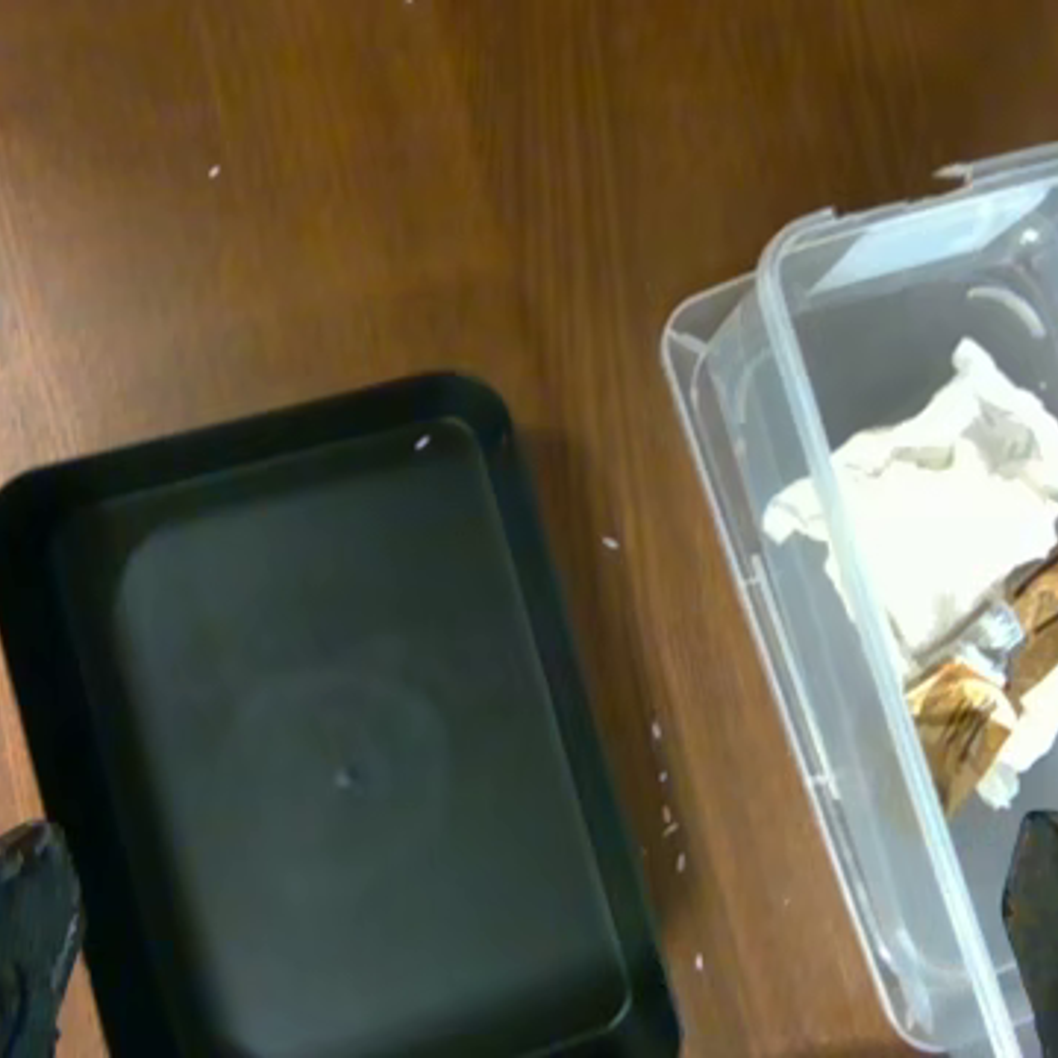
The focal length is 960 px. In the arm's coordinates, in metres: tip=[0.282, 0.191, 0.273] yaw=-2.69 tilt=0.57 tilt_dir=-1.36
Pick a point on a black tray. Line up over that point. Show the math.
Black tray: at (324, 768)
Where the gripper would land: (442, 685)
Gap right in the picture ≈ -0.043 m
Gap up in the picture ≈ -0.031 m
Picture right, in the arm's axes = (cos(yaw), sin(yaw)) = (cos(-2.69), sin(-2.69)) = (-0.900, -0.436)
Picture up, in the arm's axes = (-sin(yaw), cos(yaw)) = (0.436, -0.900)
Move = gap right * picture right + gap up * picture up = -0.043 * (-0.900, -0.436) + (-0.031) * (0.436, -0.900) = (0.025, 0.047) m
Goal = tip + move = (0.282, 0.191) + (0.025, 0.047) = (0.307, 0.238) m
Length of the move = sqrt(0.025^2 + 0.047^2) = 0.053 m
Lined up to begin with (within 0.02 m)? 0.053 >= 0.02, so no
